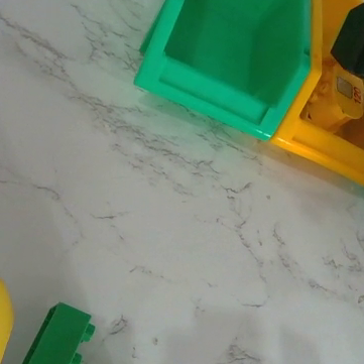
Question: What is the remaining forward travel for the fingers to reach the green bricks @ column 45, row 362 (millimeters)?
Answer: Only counting the approach direction, the green bricks @ column 45, row 362 is forward of the fingertip plane by 55 millimeters.

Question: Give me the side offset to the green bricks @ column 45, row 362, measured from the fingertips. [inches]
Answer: The off-center distance of the green bricks @ column 45, row 362 from the gripper centerline is 3.2 inches left.

